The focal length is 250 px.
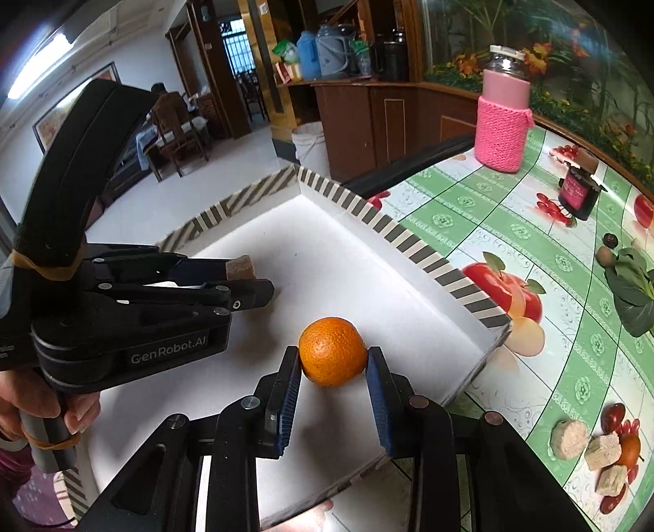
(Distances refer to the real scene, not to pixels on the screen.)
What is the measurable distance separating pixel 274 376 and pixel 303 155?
1862 millimetres

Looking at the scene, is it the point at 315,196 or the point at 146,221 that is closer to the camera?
the point at 315,196

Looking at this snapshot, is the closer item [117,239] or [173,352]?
[173,352]

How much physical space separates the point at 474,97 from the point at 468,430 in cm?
123.8

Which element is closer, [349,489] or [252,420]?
[252,420]

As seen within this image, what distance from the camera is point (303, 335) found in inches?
4.70

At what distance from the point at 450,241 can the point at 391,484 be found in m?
0.195

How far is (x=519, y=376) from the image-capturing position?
0.127 metres

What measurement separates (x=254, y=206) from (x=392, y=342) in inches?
6.82

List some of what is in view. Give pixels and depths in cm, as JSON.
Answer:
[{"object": "brown chunk", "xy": [241, 266], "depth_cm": 16.0}]

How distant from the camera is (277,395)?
0.274 feet

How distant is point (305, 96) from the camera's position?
4.834 feet

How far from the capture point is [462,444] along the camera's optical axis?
62 mm

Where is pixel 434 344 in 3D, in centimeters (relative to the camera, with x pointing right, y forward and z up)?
(6.7, 14.8, -3.4)

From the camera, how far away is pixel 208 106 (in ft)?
8.330

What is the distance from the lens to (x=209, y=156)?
2643mm

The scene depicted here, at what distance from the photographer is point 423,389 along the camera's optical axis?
0.438 ft

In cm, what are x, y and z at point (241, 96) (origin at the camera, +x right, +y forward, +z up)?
(-120.7, 256.0, 267.9)
